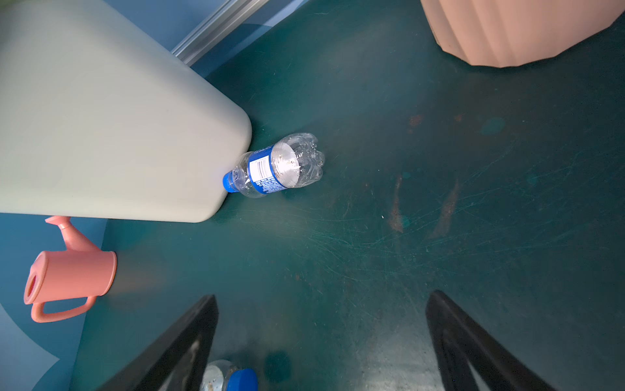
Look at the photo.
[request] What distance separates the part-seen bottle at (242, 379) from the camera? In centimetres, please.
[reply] around 23.0 cm
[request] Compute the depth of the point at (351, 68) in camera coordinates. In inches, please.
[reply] around 12.2 in
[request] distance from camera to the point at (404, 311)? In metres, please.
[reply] around 0.204 m
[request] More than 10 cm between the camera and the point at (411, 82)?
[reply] yes
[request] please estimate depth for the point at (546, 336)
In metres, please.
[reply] around 0.156 m
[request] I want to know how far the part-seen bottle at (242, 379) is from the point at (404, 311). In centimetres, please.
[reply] around 18.2 cm
